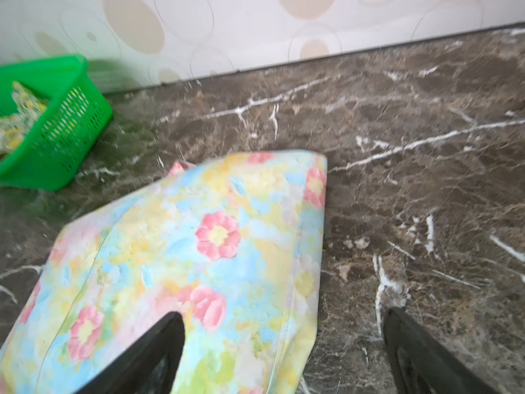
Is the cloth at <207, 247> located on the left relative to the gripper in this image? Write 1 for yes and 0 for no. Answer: 1
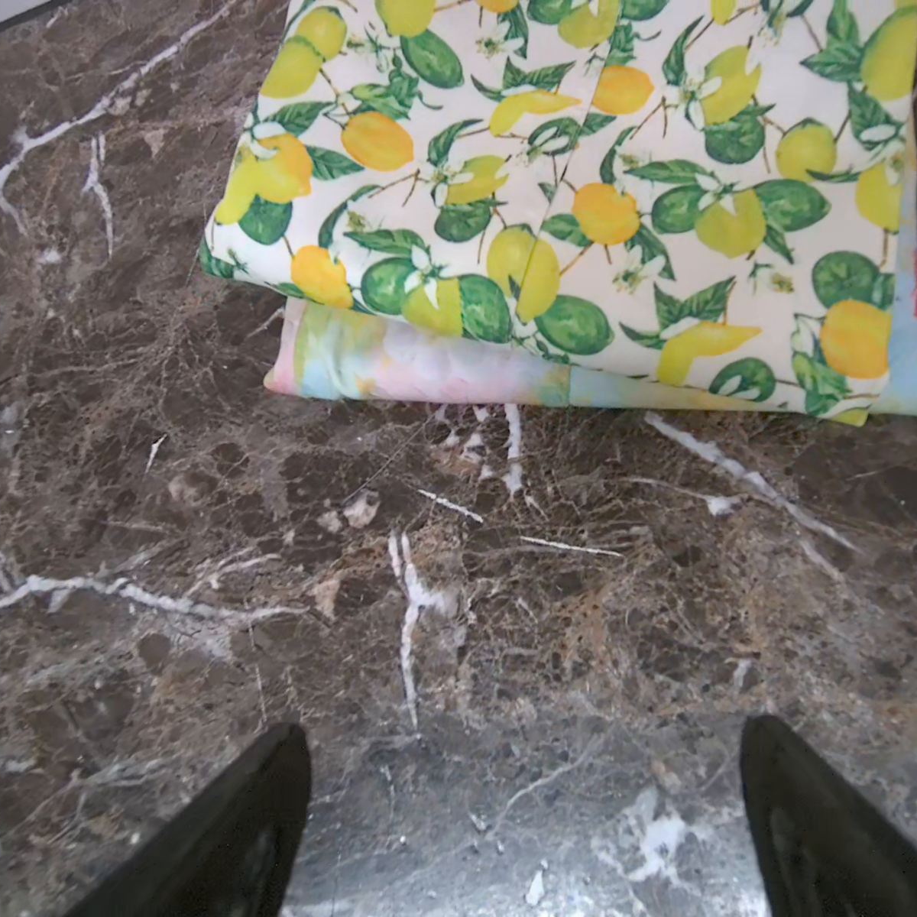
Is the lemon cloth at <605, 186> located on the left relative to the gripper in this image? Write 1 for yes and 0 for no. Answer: 0
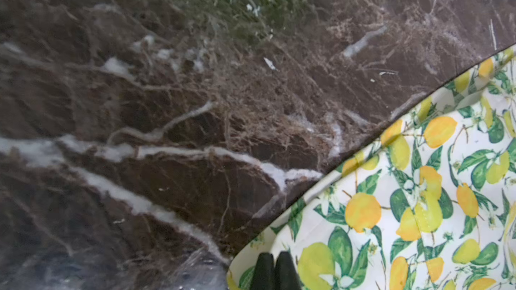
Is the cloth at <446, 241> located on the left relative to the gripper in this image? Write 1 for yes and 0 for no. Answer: 0
